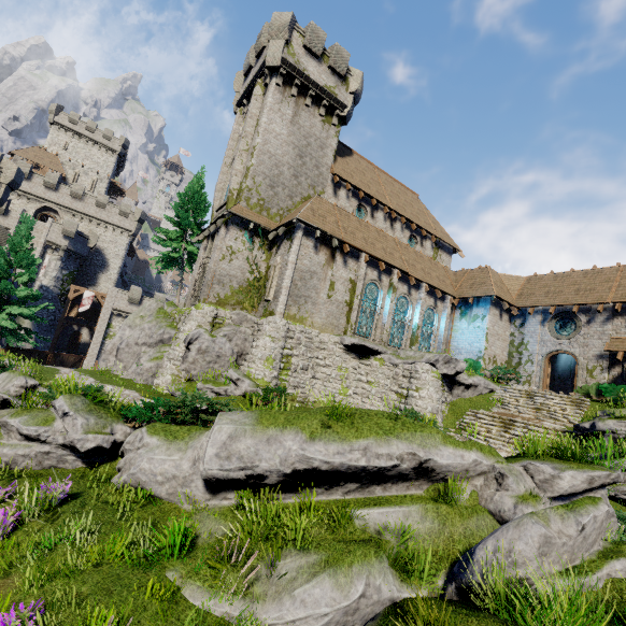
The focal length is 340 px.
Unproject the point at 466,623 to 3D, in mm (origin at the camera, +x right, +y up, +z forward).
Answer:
(2116, -4300, 4815)

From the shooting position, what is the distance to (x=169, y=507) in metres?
8.43

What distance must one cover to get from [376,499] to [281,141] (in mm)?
22086

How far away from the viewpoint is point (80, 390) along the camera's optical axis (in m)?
9.88

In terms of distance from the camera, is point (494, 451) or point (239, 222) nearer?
point (494, 451)

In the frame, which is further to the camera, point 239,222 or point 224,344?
point 239,222

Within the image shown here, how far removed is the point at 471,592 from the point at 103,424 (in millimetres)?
9519

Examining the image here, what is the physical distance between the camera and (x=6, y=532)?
650 cm

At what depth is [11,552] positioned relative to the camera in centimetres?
616

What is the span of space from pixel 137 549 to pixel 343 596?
408cm

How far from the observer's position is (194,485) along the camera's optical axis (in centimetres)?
841

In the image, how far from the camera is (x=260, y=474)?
7.83m

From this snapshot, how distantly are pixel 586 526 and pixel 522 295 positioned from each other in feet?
81.0

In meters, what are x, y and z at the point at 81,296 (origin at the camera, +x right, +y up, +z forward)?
(-31.65, 2.28, 45.91)

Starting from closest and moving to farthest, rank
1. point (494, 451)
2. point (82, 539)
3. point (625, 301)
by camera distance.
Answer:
point (82, 539) < point (494, 451) < point (625, 301)

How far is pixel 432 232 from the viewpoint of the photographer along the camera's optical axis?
30.8m

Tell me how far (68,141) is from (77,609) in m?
70.8

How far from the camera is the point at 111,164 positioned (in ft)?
194

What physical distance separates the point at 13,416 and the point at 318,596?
921 cm

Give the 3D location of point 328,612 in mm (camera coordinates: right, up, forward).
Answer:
(250, -4973, 5696)

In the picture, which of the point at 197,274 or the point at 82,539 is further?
the point at 197,274

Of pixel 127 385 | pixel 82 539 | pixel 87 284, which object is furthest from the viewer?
pixel 87 284

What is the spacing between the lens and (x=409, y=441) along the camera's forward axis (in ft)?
26.8
